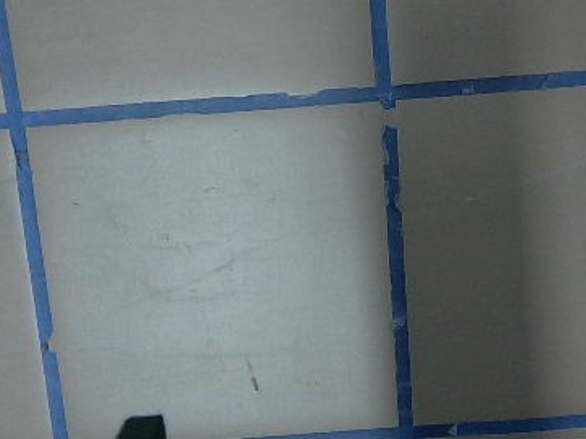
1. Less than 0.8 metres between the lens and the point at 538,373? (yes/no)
yes
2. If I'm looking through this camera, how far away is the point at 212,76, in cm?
roughly 47.6 centimetres
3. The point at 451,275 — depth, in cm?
roughly 50.3 centimetres
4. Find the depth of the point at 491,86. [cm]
roughly 47.0 centimetres
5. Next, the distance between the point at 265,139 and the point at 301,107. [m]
roughly 0.031 metres
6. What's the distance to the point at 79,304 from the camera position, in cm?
roughly 51.9 centimetres
